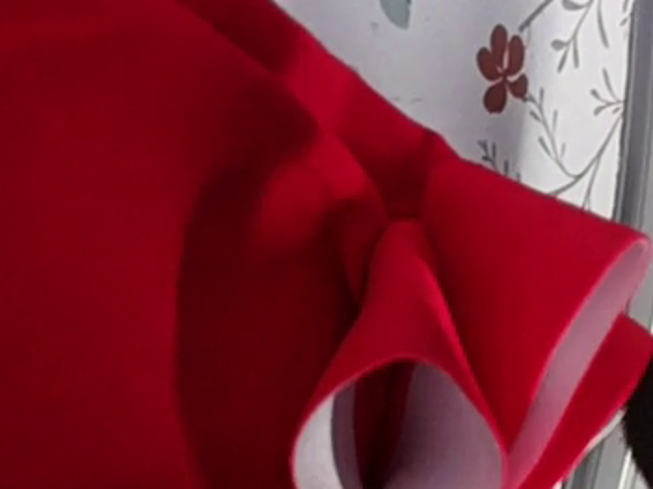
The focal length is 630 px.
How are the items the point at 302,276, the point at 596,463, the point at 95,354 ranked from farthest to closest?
the point at 596,463 → the point at 302,276 → the point at 95,354

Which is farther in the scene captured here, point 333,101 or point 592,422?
point 333,101

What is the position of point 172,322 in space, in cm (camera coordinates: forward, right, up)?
(7.1, -1.8, -0.9)

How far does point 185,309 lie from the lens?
72mm

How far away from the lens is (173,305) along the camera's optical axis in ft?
0.232

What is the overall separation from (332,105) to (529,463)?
0.056m

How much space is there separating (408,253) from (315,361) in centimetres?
1.9

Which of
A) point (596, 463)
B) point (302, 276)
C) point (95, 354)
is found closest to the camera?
point (95, 354)

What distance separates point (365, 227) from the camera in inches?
3.57

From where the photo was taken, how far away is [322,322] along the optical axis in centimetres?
8.7

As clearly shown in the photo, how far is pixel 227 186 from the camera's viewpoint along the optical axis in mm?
77

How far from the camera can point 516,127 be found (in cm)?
12.9

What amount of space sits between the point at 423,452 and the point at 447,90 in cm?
6.7

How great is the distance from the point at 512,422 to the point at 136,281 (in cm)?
4.6

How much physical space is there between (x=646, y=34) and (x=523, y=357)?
158mm

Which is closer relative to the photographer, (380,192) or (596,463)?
(380,192)

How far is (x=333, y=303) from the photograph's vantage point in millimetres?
88

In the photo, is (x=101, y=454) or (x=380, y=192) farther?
(x=380, y=192)

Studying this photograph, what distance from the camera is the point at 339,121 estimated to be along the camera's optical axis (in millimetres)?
91

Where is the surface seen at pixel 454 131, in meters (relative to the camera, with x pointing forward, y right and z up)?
(0.118, 0.024, 0.022)

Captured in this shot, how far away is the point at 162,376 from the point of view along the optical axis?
0.070 m

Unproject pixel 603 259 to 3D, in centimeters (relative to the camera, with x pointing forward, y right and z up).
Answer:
(6.7, 3.1, -0.2)

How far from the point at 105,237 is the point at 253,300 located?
2.2 centimetres
